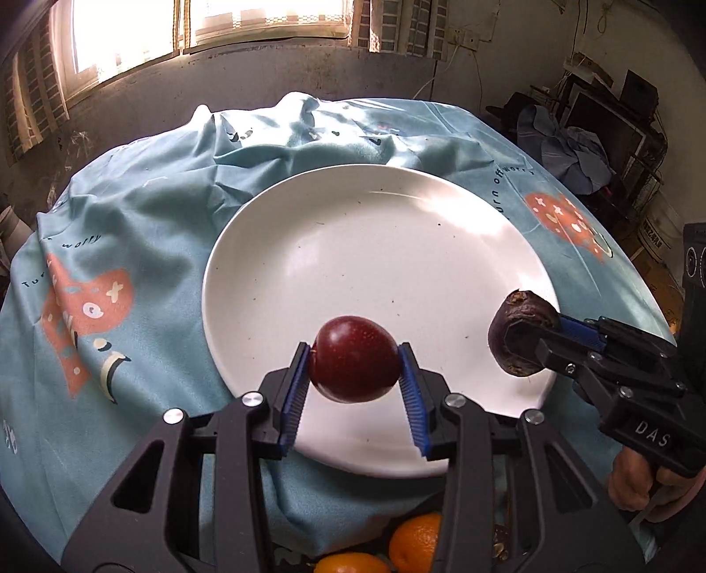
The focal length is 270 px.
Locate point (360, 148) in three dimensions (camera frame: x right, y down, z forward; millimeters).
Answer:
(8, -148, 282)

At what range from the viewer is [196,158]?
29.5cm

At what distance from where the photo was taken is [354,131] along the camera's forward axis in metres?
0.36

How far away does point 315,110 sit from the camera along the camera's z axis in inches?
15.55

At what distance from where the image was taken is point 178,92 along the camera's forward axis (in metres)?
0.58

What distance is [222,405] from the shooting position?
0.12 m

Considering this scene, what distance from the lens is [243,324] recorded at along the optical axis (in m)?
0.15

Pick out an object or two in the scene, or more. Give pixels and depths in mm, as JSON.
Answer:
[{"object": "rumpled pale-blue printed cloth", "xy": [146, 247], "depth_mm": 169}, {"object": "round white ceramic plate", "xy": [353, 247], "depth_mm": 216}, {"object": "glossy dark-red plum", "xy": [353, 359], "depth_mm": 95}]

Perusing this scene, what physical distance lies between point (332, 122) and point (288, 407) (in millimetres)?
410

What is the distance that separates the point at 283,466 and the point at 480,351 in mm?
145

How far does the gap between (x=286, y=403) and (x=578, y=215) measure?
0.44 meters

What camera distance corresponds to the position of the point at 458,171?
0.31 metres

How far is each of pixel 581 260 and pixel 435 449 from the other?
30.2cm

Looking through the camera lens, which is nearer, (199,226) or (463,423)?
(463,423)

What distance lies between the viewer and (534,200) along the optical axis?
0.29 meters

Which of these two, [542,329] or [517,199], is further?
[517,199]

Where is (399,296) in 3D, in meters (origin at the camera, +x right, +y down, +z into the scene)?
(0.033, 0.012, 0.192)

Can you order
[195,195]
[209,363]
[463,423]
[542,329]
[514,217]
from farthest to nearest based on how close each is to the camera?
[514,217] > [195,195] > [209,363] > [542,329] > [463,423]
